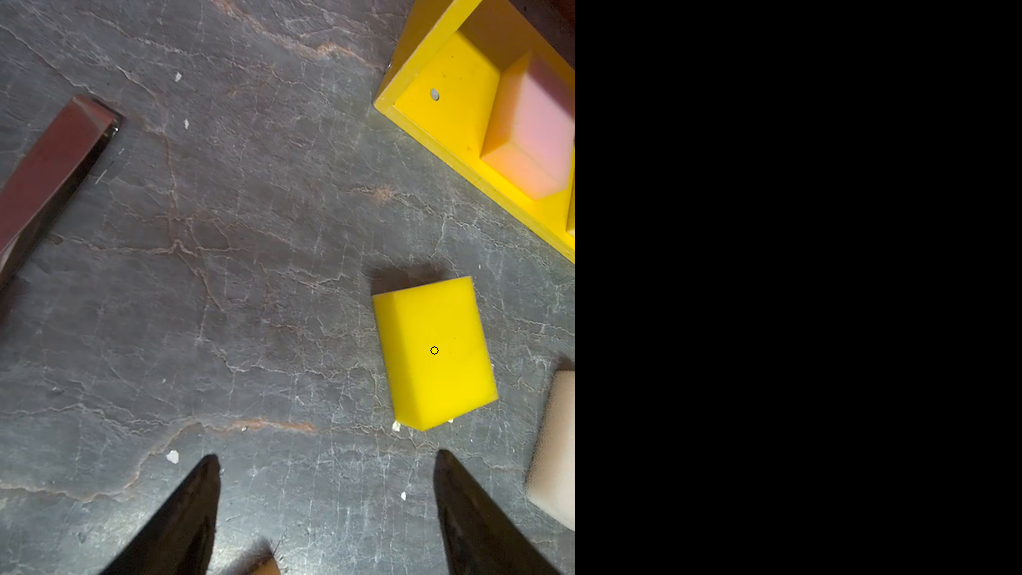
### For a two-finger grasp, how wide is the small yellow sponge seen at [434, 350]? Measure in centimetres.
approximately 7.5 centimeters

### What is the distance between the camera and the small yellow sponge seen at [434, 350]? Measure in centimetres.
approximately 21.5 centimeters

